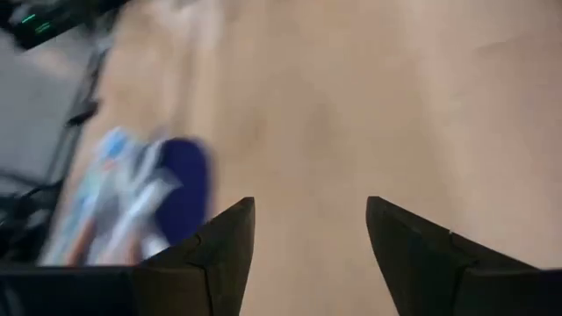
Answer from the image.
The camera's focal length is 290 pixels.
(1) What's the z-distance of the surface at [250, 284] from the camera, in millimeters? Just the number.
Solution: 216
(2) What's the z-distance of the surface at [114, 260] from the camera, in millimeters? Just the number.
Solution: 255
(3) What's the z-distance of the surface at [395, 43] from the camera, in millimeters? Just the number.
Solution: 252
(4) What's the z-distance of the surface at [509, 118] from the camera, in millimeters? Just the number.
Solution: 193
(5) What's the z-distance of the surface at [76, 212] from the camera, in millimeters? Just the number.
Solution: 292
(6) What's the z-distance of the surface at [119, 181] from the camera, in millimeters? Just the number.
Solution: 282
